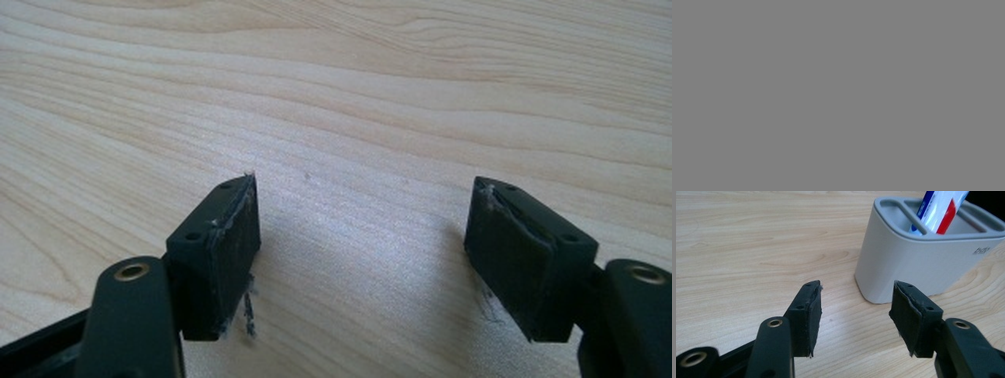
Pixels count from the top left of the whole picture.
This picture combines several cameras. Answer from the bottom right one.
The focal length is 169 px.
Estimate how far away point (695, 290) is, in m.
0.203
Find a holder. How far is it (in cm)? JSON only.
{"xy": [912, 265], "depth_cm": 17.4}
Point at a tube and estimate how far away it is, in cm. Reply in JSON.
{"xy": [937, 209], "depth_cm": 18.6}
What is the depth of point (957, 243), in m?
0.162
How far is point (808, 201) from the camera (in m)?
0.382
